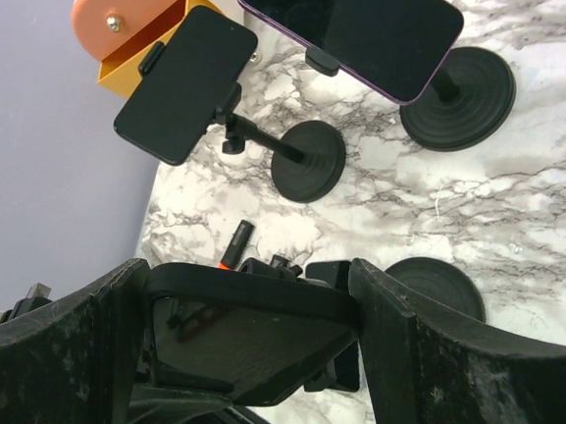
Question: If this photo were flipped horizontally, which side would the phone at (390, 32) be on, right or left? Answer in JSON.
Answer: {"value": "left"}

Question: Does the right half of the photo contain less or more of the phone than the left half? Answer in JSON.
Answer: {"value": "more"}

